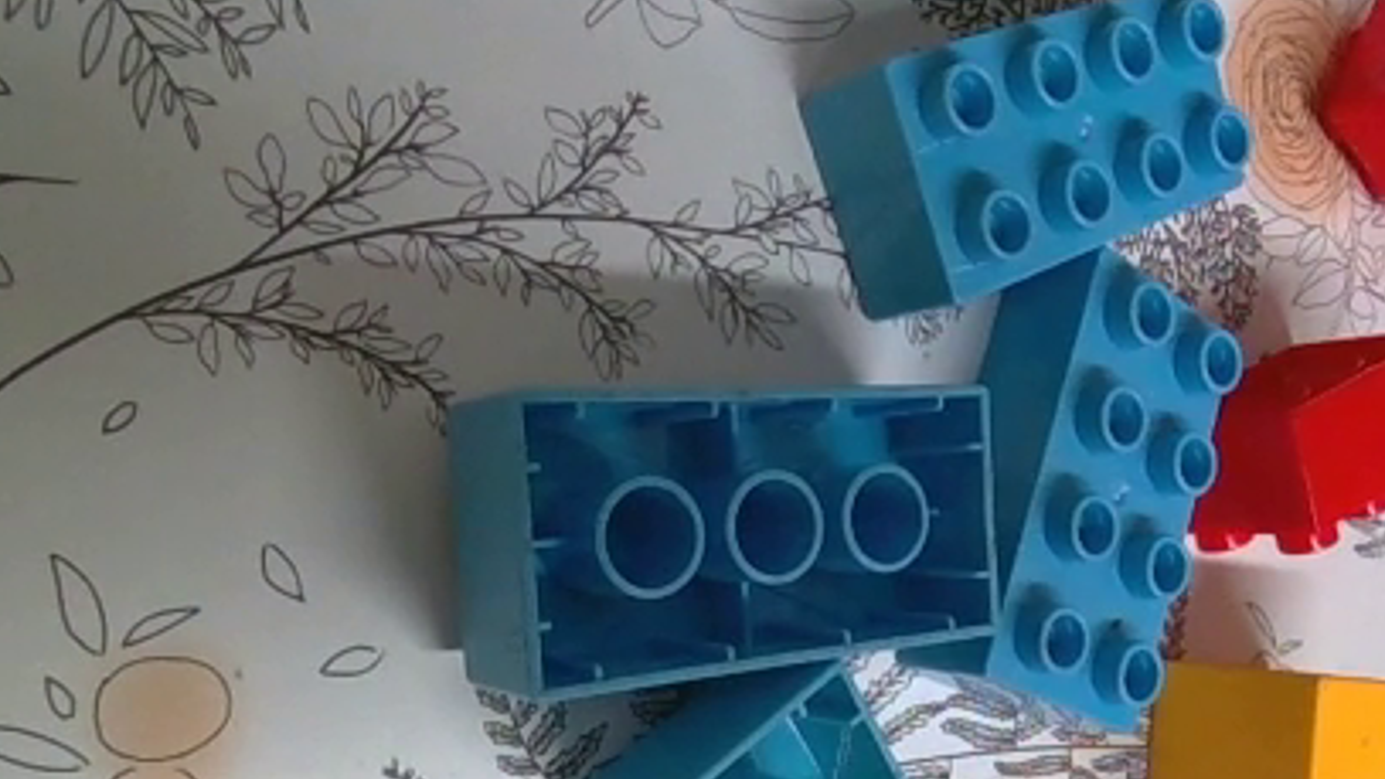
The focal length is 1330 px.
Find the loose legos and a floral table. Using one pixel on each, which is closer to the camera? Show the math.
Loose legos: at (746, 651), depth ≈ 15.1 cm
Floral table: at (100, 447), depth ≈ 13.1 cm
Compare the depths: 13.1 < 15.1
Closer to the camera: floral table
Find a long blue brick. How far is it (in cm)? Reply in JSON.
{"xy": [729, 532], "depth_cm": 14.8}
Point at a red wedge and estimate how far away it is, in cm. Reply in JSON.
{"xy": [1352, 430], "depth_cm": 20.2}
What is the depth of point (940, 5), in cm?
19.1
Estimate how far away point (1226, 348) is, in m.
0.195
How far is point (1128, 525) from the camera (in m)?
0.190
